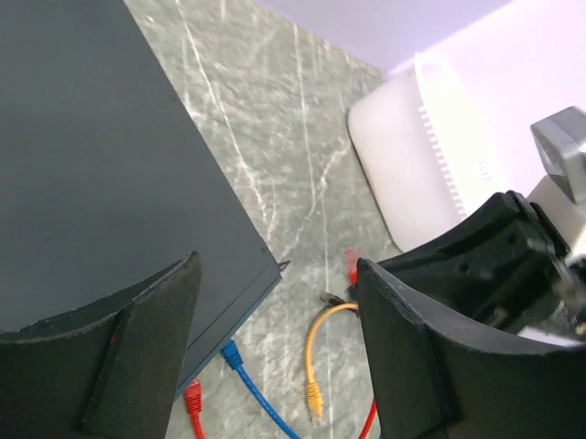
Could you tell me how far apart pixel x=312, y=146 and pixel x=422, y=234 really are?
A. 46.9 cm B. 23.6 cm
B.
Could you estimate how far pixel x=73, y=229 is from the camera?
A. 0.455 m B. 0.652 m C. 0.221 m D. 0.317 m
C.
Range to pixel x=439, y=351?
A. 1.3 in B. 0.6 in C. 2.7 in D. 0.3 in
C.
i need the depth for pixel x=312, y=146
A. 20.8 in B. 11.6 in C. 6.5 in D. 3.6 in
A.
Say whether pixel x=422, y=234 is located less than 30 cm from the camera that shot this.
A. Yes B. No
B.
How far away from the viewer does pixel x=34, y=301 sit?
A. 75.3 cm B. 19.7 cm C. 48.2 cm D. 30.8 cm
B.
